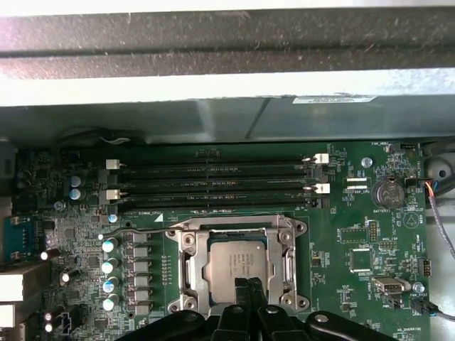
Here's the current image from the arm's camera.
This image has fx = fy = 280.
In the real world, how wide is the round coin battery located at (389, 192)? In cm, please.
2.4 centimeters

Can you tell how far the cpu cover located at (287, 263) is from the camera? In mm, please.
201 millimeters

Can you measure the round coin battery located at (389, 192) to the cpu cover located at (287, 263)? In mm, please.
91 millimeters

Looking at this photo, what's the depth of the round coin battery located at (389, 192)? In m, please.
0.205 meters

